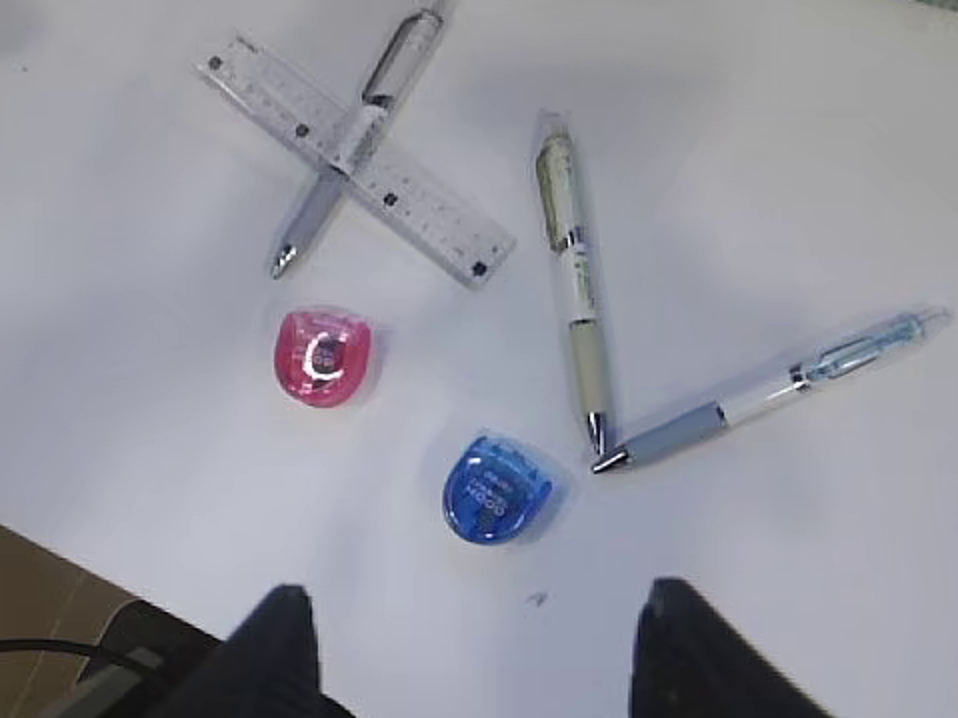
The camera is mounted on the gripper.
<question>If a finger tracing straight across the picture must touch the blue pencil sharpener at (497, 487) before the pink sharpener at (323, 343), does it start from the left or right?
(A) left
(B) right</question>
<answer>B</answer>
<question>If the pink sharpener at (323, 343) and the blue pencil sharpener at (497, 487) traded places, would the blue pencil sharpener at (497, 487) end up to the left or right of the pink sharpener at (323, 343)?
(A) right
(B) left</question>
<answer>B</answer>
